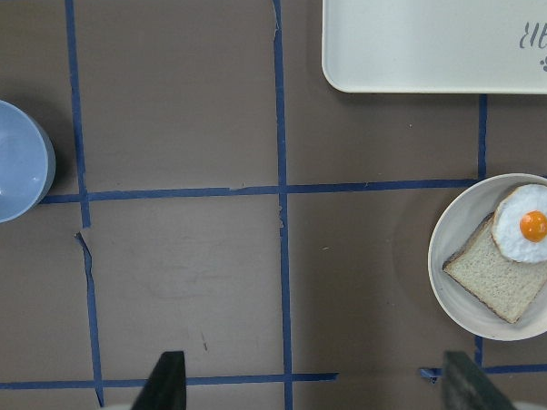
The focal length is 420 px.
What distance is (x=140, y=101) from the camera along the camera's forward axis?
50.1 cm

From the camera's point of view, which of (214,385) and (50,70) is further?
(214,385)

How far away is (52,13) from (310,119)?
0.325 meters

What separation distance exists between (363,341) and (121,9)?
1.626 feet

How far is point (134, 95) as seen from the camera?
50.1 cm

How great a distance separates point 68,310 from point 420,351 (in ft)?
1.458

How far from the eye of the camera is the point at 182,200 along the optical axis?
0.512 meters

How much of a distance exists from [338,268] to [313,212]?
3.02 inches

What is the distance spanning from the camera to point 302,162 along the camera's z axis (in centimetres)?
50.6

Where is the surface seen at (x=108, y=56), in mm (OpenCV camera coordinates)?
(-193, -174, 497)

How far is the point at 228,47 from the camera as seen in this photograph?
0.494m

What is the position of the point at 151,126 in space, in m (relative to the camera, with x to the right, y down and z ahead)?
(-0.146, -0.094, 0.504)

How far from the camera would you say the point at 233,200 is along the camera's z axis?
0.511m

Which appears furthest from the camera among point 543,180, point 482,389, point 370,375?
point 370,375

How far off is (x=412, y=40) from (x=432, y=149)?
0.424ft

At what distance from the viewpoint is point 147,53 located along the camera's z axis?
1.627ft

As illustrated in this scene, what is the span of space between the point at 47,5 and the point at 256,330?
18.12 inches

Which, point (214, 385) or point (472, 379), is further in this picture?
point (214, 385)

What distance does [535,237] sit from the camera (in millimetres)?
478

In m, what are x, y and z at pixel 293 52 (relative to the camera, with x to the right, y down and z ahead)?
(0.024, -0.179, 0.493)

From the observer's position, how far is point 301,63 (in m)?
0.495

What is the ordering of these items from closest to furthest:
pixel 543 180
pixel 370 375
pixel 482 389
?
pixel 482 389
pixel 543 180
pixel 370 375
